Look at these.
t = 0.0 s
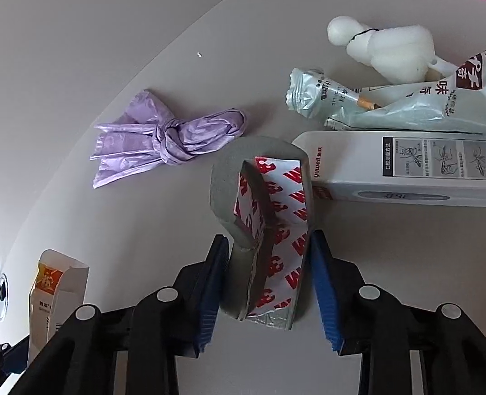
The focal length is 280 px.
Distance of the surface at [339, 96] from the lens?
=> Somewhere near 11.9 centimetres.
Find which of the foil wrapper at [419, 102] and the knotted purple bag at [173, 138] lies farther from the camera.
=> The knotted purple bag.
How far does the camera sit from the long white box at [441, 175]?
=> Somewhere near 8.9 centimetres.
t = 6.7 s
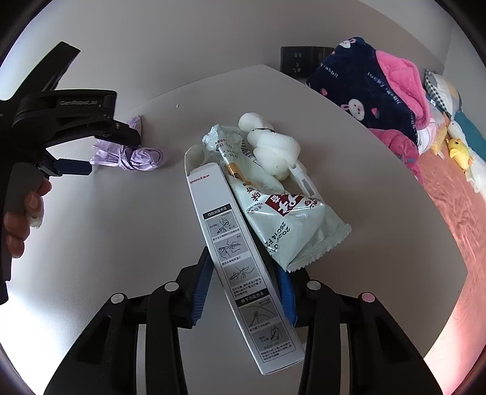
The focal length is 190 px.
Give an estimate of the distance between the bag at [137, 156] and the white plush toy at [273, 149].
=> 13.1 centimetres or so.
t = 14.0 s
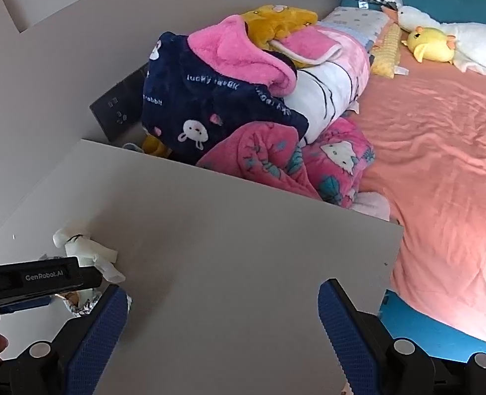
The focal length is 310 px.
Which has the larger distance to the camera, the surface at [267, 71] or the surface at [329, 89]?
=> The surface at [329, 89] is the farther one.
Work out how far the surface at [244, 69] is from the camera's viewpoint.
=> 42.3 centimetres.
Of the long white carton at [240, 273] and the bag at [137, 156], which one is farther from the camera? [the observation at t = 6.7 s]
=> That's the bag.
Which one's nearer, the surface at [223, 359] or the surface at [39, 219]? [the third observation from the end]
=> The closer one is the surface at [223, 359].
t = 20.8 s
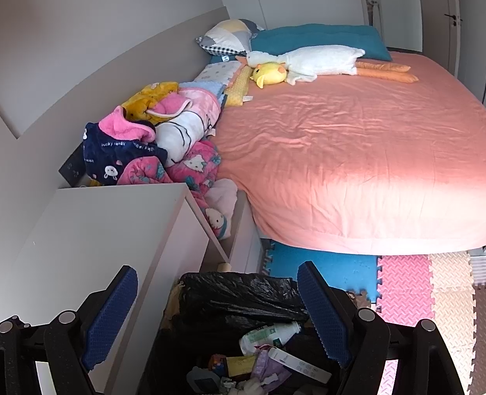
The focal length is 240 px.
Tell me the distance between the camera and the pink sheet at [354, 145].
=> Its depth is about 83.1 centimetres.
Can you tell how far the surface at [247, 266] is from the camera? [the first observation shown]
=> 10.5 centimetres from the camera.
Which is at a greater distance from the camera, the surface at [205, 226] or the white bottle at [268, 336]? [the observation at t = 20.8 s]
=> I'd go with the surface at [205, 226].
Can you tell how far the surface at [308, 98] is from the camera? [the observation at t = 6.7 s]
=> Maybe 22.3 centimetres.
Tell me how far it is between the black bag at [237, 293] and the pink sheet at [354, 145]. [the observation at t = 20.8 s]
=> That's roughly 71.2 centimetres.
